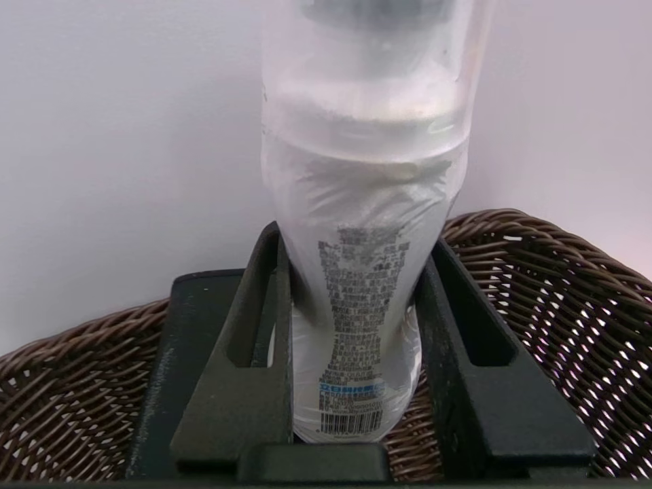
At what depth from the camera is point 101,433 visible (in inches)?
8.58

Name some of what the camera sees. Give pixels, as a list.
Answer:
- clear white spray bottle [362,224]

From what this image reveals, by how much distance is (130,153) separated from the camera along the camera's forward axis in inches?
6.93

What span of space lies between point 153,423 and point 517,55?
8.69 inches

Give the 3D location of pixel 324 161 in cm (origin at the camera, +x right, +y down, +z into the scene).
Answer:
(0.0, -2.0, 10.4)

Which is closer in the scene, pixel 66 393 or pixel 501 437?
pixel 501 437

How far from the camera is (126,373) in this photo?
0.685 ft

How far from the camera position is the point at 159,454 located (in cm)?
15.8

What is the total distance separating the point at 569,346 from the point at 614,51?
0.144 metres

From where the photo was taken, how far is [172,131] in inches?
6.94

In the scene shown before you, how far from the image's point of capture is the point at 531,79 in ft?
0.687

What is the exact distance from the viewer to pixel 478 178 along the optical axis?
23.3 centimetres

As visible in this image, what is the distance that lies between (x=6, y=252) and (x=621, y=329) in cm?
26.4

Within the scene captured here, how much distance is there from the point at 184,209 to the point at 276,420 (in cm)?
13.4

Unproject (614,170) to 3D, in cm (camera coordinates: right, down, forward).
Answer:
(16.7, -4.3, 25.6)

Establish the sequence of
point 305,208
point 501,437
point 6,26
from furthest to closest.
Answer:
point 6,26
point 305,208
point 501,437

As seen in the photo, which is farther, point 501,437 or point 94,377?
point 94,377

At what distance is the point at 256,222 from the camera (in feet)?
0.685
